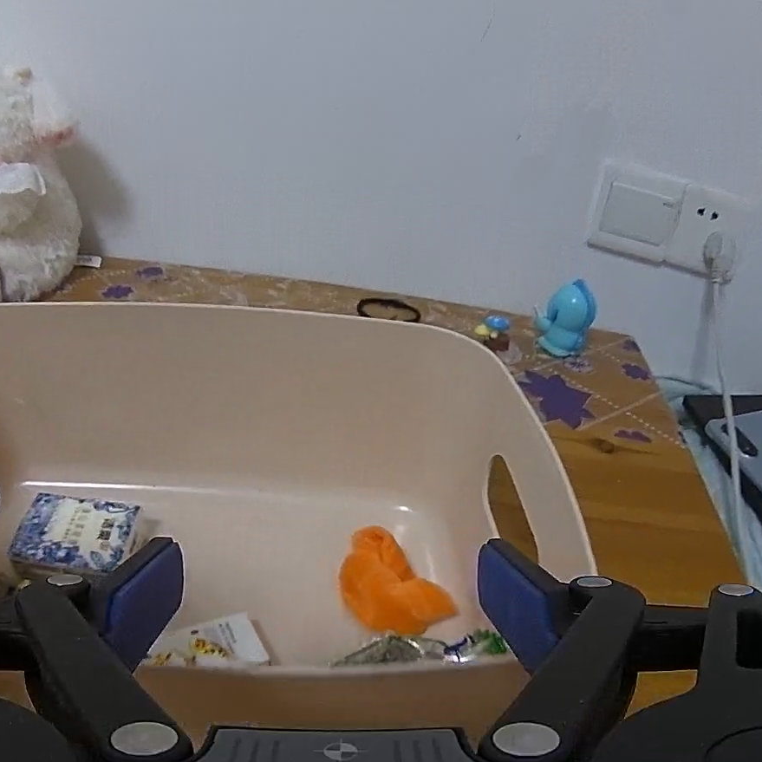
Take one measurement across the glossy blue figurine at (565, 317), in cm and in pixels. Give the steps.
Real size ≈ 7.6 cm
Endpoints: (551, 355), (580, 279)
Size in pixels = sqrt((580 - 551)^2 + (355 - 279)^2) = 81 px
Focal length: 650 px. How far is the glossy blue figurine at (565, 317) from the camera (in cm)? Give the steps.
Distance from the camera = focal length * real size / size in pixels = 650 * 7.6 / 81 = 61.0 cm
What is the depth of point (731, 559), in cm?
37.7
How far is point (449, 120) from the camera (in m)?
0.557
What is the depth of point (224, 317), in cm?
32.7
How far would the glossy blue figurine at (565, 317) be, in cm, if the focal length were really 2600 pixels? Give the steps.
Distance from the camera = focal length * real size / size in pixels = 2600 * 7.6 / 81 = 244.0 cm
